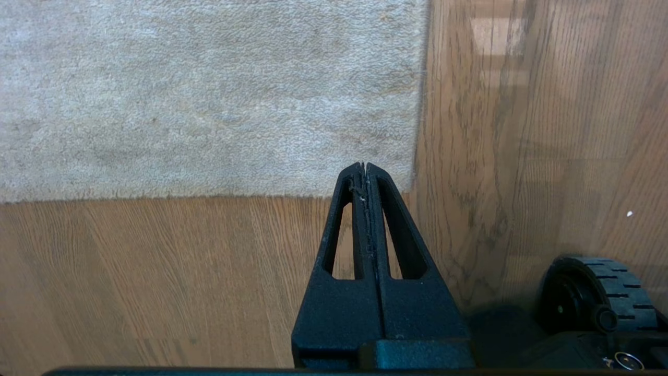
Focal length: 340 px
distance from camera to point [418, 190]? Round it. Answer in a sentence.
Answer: Along the camera's viewing axis, point [418, 190] is 48 cm out.
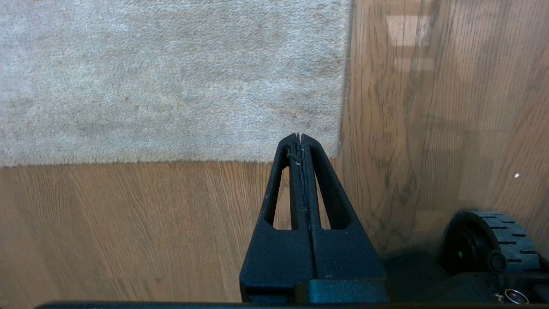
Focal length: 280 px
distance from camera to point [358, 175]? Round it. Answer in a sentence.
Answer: Along the camera's viewing axis, point [358, 175] is 49 cm out.
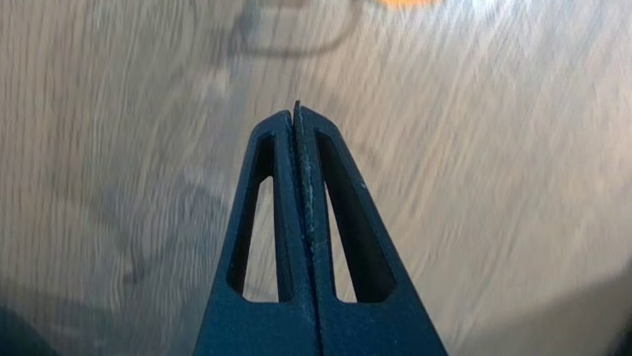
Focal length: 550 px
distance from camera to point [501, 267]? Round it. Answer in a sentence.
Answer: Along the camera's viewing axis, point [501, 267] is 52 cm out.
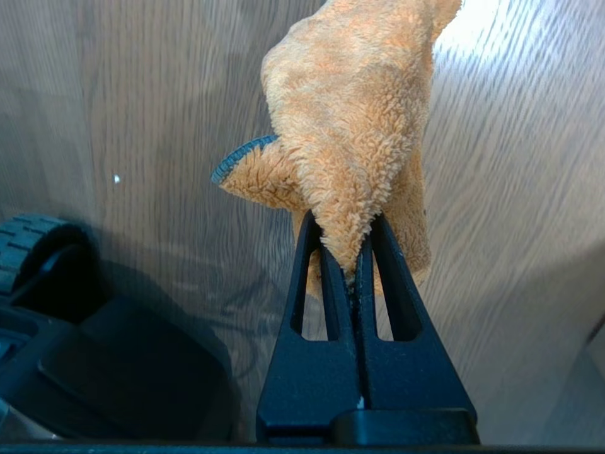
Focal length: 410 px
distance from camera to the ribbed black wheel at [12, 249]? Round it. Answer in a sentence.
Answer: Along the camera's viewing axis, the ribbed black wheel at [12, 249] is 41 cm out.
